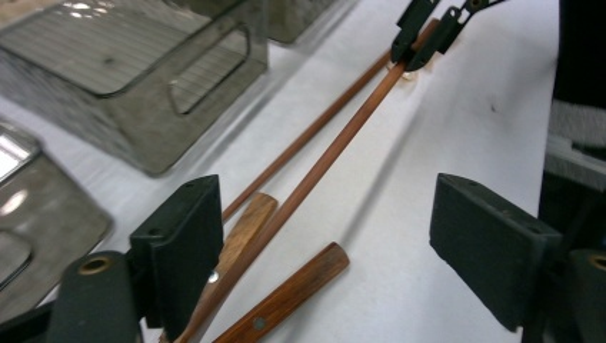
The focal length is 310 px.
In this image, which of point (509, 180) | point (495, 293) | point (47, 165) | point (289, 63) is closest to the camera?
point (495, 293)

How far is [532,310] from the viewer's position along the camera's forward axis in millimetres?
66

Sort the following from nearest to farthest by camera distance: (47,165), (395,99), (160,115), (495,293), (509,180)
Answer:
(495,293) < (47,165) < (160,115) < (509,180) < (395,99)

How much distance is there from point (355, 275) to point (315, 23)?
271 mm

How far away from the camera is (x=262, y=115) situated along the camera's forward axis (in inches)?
10.09

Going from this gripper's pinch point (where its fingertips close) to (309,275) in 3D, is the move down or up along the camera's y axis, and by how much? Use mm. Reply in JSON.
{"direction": "down", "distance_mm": 50}

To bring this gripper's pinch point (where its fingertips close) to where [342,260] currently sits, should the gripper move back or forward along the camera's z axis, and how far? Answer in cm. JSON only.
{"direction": "forward", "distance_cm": 6.7}

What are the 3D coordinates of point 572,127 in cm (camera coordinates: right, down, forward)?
(97.0, -15.9, 110.8)

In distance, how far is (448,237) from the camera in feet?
0.296

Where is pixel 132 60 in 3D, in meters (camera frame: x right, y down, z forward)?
(-0.158, -0.103, 0.285)

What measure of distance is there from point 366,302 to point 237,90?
7.34 inches

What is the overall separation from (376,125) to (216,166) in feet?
0.433

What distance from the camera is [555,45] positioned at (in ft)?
1.106

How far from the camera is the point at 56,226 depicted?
0.156 metres

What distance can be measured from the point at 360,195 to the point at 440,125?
103mm

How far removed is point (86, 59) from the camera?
0.927 feet

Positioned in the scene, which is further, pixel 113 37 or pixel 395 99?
pixel 113 37

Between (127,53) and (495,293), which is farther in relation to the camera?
(127,53)

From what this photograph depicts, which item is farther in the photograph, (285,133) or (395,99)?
(395,99)

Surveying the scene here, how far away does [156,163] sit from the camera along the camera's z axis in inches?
8.17

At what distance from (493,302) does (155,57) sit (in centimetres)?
31.5

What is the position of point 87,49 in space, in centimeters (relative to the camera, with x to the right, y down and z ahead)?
(-20.4, -11.7, 29.2)

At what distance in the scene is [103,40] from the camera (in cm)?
30.0

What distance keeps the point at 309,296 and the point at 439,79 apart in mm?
236

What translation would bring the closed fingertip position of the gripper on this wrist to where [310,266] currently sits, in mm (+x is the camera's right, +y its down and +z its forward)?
(-5, 46, 63)

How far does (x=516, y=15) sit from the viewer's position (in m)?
0.370

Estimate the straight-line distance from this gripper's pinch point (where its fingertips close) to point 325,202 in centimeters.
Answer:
10.0
